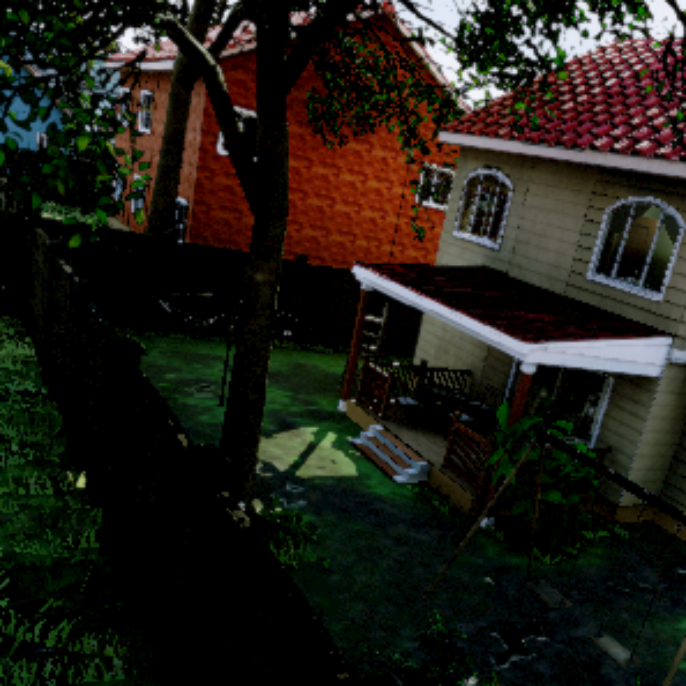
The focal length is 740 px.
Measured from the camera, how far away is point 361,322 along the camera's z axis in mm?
16286

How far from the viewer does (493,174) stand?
17.4 metres

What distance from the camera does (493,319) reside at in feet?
39.5

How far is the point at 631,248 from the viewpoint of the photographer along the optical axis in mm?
15683

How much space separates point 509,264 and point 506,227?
84cm

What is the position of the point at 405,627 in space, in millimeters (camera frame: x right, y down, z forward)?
(736, 3393, 8428)

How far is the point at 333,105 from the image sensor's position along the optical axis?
82.3 feet

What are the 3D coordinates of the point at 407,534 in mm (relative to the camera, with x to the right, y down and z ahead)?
(993, 2923, 10947)

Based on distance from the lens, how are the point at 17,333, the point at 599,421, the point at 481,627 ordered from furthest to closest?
the point at 17,333, the point at 599,421, the point at 481,627

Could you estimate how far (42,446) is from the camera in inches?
471

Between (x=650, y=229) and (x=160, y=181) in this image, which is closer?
(x=650, y=229)

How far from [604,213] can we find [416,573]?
809 cm

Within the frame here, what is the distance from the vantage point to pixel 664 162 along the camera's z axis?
1224 centimetres

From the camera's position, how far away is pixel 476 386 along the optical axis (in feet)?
56.1

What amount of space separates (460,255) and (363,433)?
5.73 metres

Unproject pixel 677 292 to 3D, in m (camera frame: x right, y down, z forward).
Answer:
(5.74, -0.89, 12.18)

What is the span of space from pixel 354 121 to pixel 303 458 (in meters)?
13.9

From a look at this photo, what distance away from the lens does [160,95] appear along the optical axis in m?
29.0

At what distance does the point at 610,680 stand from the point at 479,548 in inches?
129

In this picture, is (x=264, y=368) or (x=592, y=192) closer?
(x=264, y=368)

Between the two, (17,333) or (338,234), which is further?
(338,234)

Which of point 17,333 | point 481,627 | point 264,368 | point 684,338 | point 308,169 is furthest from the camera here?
point 308,169

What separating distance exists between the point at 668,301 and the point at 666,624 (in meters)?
5.66
